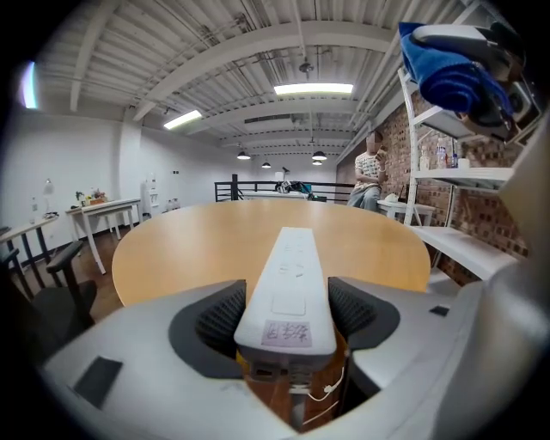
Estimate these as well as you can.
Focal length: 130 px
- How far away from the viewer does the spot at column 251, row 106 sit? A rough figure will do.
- 8 ft
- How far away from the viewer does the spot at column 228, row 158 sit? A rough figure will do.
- 15 ft
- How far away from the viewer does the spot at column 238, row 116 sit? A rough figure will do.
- 9 ft
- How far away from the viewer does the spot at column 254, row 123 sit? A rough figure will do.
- 10 ft
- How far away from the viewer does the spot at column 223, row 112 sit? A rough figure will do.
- 9 ft
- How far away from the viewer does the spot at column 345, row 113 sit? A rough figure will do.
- 7 ft
